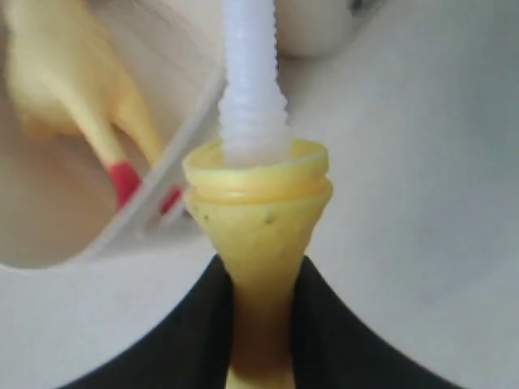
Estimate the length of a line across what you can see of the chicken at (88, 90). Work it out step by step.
Physical span: about 8.3 cm
Edges: (22, 127), (126, 70)
Span in the image = sqrt((126 - 22)^2 + (127 - 70)^2) = 119 px
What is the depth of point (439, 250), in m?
0.265
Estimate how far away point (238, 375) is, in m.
0.101
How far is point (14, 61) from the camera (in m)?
0.257
